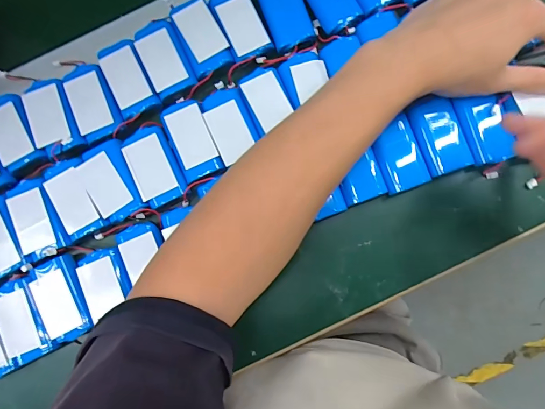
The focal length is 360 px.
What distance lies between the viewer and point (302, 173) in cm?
24.1

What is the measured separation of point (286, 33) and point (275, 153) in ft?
0.446

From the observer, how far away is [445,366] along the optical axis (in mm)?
953

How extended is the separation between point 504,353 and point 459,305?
6.49 inches

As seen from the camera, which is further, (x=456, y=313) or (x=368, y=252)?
(x=456, y=313)

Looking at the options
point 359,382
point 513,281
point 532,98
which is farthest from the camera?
point 513,281

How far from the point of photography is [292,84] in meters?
0.305

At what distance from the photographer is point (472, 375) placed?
944 millimetres

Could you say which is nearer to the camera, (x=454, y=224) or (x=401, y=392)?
(x=454, y=224)

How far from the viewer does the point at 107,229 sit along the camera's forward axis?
0.317m

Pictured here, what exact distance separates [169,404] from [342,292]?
167 millimetres

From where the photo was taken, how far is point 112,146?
308mm

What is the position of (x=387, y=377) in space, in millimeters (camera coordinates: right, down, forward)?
(125, 189, 394)

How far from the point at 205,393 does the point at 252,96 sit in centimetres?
22.2

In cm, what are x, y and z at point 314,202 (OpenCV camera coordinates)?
(2.9, -0.2, 25.0)

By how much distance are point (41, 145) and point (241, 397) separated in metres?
0.276

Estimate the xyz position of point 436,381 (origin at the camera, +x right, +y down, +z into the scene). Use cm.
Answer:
(18.4, 19.9, 40.5)

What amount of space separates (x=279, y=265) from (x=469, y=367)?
948 millimetres

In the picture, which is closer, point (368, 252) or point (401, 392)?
point (368, 252)

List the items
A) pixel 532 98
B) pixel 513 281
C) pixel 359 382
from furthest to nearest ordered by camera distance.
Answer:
pixel 513 281, pixel 359 382, pixel 532 98

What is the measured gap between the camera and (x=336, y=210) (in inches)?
11.99

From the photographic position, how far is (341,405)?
1.097 feet

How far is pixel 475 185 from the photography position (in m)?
0.312
